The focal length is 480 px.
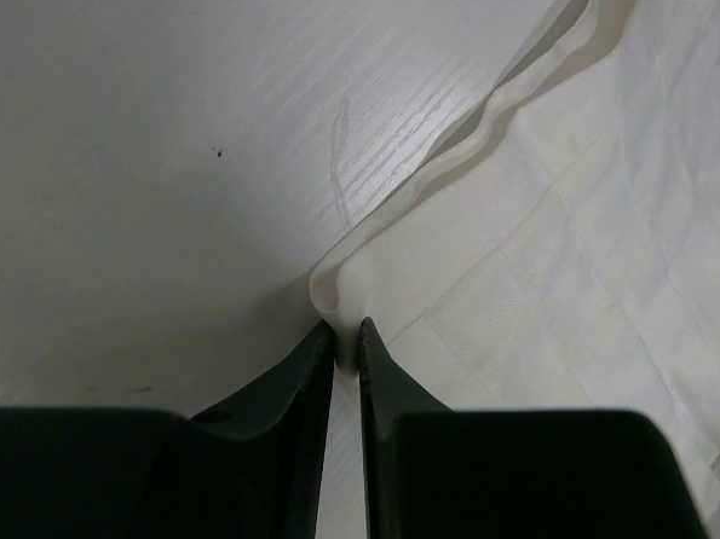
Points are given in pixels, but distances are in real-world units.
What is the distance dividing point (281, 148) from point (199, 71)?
0.027 metres

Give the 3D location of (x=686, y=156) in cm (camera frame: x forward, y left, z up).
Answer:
(23.4, -16.3, 5.7)

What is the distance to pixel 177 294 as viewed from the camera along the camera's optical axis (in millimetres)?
123

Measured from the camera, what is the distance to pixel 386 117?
0.472 feet

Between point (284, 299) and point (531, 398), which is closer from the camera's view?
point (284, 299)

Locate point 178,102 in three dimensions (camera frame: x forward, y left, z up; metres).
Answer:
(0.113, 0.043, 0.040)

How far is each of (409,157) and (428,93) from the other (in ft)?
0.069

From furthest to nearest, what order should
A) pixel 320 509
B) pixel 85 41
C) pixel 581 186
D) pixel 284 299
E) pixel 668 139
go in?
pixel 668 139
pixel 581 186
pixel 320 509
pixel 284 299
pixel 85 41

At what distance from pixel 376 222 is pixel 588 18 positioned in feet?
0.391

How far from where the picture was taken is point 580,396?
9.15 inches

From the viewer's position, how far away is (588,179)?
0.195 metres

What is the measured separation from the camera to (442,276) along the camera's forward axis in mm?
170

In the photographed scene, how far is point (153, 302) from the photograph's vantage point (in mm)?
121

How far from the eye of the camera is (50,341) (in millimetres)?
110

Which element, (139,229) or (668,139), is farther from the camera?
(668,139)

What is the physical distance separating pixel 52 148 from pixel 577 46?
0.586 ft

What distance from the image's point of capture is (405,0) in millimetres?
138

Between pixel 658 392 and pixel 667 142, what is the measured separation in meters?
0.149

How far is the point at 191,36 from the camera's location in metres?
0.111

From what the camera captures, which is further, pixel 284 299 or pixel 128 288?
pixel 284 299

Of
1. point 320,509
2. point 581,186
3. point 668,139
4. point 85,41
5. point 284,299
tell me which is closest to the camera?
point 85,41

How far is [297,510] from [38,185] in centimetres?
8.6

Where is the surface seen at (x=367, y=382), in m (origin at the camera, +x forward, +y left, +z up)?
(0.095, -0.001, -0.023)
